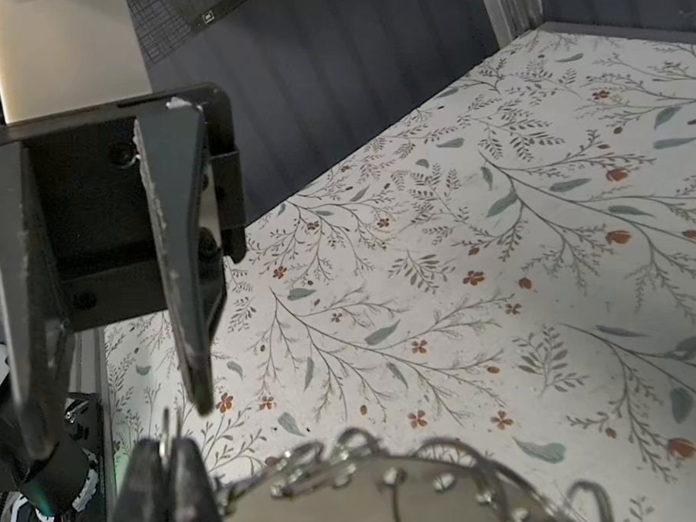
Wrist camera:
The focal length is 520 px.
Input: Quick sanity check: the spot at pixel (53, 200) more than 200 mm out from the camera? (Y/N)
Output: N
Input: Do you think the spot at pixel (11, 23) or the spot at pixel (646, 498) is closer to the camera? Tell me briefly.
Output: The spot at pixel (11, 23), I think.
Input: Which sits in front relative to the camera, the spot at pixel (355, 254) or the spot at pixel (32, 305)? Answer in a sentence.
Output: The spot at pixel (32, 305) is the nearer one.
